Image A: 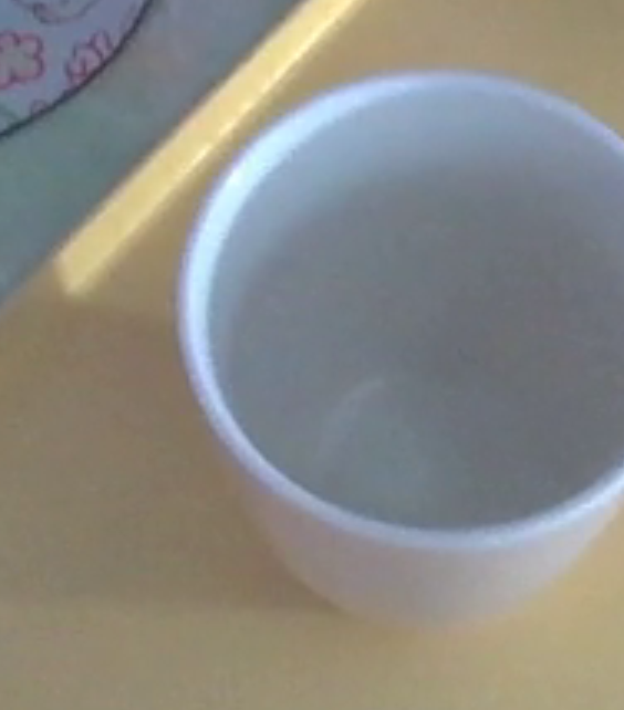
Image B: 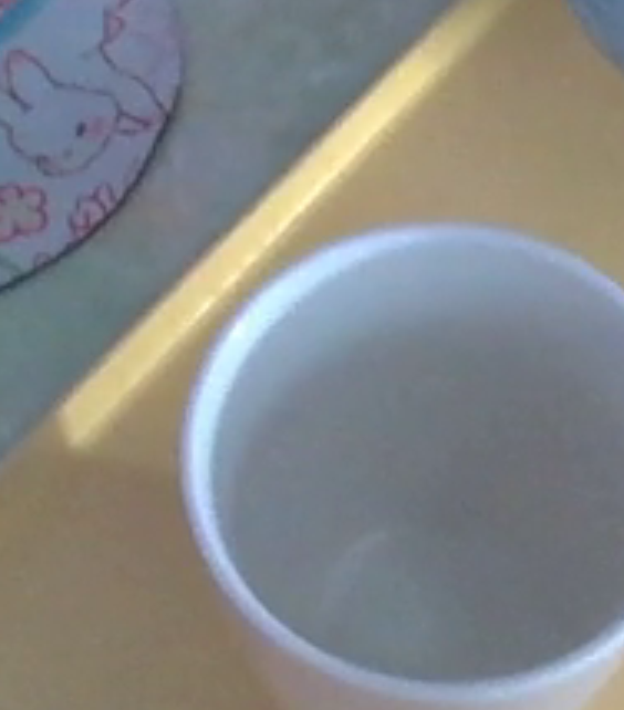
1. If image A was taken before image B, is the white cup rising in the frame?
no
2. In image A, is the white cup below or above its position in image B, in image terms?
above
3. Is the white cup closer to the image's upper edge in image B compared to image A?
no
